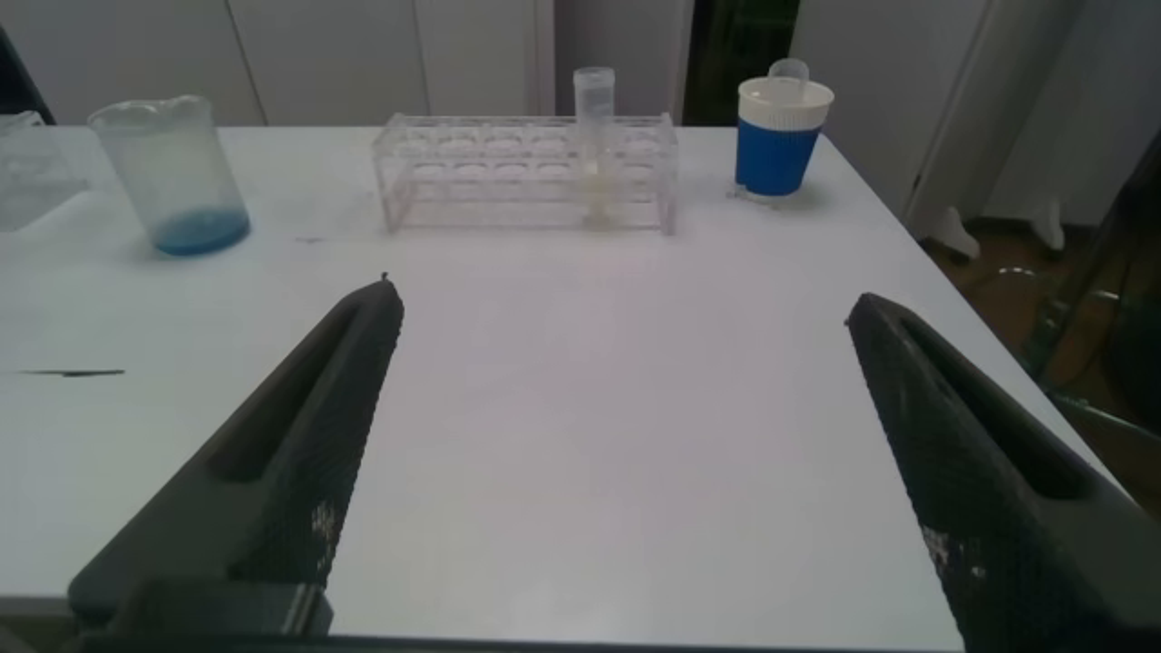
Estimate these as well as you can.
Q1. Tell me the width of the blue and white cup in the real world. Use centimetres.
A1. Approximately 6.5 cm

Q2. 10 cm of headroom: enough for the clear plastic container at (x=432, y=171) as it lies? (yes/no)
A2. Yes

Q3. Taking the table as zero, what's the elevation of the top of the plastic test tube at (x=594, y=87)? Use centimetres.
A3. Approximately 11.1 cm

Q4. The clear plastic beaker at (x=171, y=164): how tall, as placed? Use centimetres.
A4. Approximately 10.3 cm

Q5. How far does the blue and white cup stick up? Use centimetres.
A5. Approximately 9.6 cm

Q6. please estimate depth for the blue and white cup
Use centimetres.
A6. Approximately 47.4 cm

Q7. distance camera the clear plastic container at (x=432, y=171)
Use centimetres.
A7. Approximately 51.4 cm

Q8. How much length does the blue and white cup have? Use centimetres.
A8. Approximately 11.3 cm

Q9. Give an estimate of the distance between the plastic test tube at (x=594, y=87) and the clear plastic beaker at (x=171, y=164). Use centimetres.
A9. Approximately 31.5 cm

